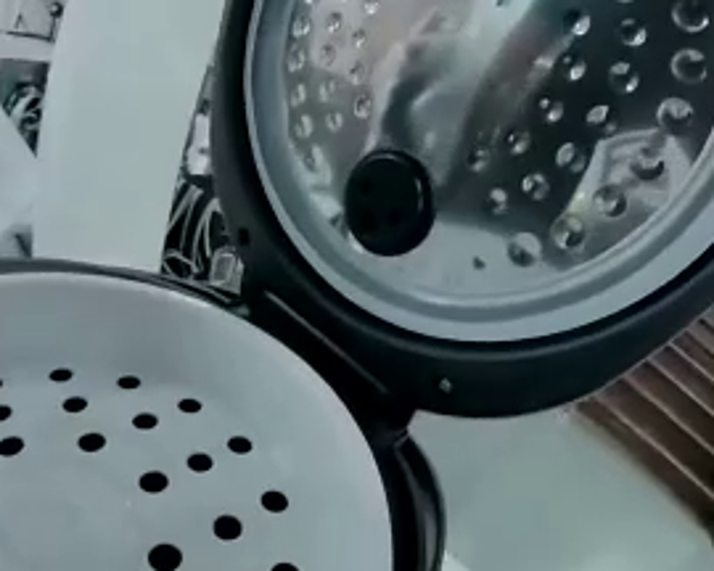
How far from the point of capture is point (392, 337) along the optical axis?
176mm

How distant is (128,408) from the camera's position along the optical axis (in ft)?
0.508

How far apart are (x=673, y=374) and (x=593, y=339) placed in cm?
282.5

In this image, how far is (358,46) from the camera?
0.179 meters

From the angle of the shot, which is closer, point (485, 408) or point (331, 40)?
point (485, 408)

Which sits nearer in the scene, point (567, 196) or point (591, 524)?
point (567, 196)

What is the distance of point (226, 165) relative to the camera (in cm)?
22.4

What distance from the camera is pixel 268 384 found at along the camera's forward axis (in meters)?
0.163

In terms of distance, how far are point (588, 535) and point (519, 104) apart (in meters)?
1.863

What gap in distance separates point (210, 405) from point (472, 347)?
0.116m

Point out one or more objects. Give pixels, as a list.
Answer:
- steamer tray (35, 490)

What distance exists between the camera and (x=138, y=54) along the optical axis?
0.688 metres

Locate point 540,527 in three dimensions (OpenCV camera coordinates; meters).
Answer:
(0.750, 0.934, 1.300)

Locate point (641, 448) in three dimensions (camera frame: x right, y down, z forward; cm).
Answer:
(164.1, 84.2, 184.2)

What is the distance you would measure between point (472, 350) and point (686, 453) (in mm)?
2651

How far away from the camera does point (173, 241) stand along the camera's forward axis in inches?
56.74

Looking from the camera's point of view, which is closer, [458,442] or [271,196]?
[271,196]

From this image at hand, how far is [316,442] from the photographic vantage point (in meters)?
0.142
